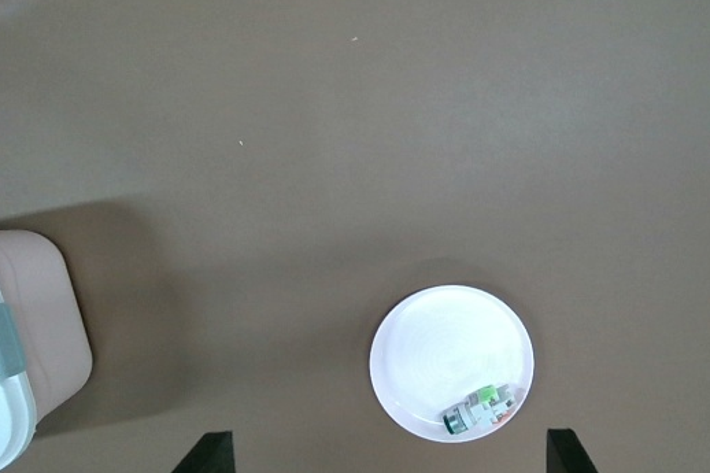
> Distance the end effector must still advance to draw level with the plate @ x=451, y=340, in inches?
17.1
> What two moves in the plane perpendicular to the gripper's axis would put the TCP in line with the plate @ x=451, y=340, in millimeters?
right 45, then down 97
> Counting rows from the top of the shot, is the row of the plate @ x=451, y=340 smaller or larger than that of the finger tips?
smaller
